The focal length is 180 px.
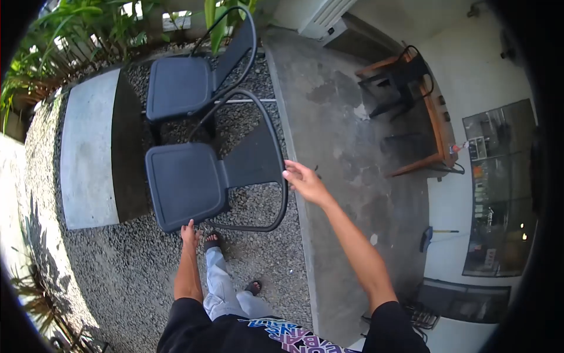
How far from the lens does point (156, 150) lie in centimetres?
71.3

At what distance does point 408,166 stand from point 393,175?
0.648ft

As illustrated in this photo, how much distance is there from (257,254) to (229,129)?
0.931 metres

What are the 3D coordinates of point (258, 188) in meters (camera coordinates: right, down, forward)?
(-0.058, 0.119, 1.284)

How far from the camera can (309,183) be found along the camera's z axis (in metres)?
0.415

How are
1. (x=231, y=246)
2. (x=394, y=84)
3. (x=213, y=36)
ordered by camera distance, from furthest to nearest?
(x=394, y=84) → (x=231, y=246) → (x=213, y=36)

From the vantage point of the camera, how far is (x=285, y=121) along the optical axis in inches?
50.30

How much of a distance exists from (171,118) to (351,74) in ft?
5.478

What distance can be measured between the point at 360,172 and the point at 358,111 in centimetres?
58.0

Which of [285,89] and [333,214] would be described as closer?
[333,214]

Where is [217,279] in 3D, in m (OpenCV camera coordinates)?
(-0.229, 0.500, 0.716)

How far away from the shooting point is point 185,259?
46.4cm

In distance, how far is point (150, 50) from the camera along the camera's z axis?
1.045 m

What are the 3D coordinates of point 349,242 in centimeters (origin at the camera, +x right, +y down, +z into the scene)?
(18.5, 15.7, 35.3)

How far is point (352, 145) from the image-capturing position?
54.26 inches

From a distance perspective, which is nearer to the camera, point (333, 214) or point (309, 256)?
point (333, 214)

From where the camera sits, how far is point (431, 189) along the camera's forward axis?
158.3 centimetres

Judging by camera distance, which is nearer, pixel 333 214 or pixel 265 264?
pixel 333 214

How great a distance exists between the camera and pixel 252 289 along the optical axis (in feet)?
3.631

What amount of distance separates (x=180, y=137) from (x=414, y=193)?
245.2 centimetres

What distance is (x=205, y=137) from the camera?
1.238 m

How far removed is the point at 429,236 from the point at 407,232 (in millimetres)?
794

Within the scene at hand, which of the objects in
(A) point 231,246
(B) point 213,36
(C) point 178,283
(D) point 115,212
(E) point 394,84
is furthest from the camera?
(E) point 394,84
